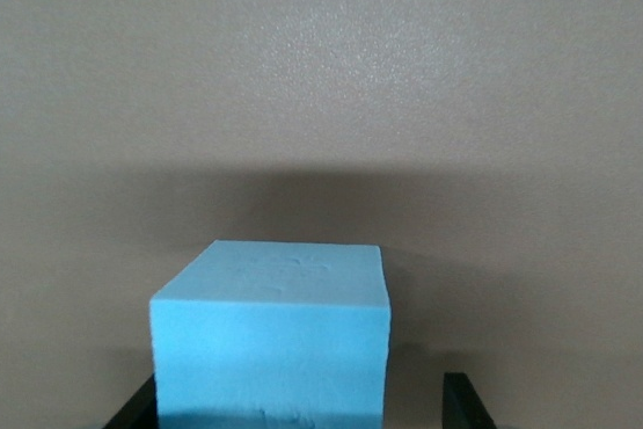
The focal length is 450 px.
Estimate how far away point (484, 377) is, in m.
0.176
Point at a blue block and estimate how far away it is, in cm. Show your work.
Position in the image: (271, 331)
Edges: (154, 362), (385, 362)
Size in the image = 385 − 154 = 231 px
Actual size ≈ 5.7 cm
Depth = focal length × actual size ÷ size in the image = 450 × 5.7 ÷ 231 = 11.1 cm
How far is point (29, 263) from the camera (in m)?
0.169
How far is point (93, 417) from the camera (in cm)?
18.0
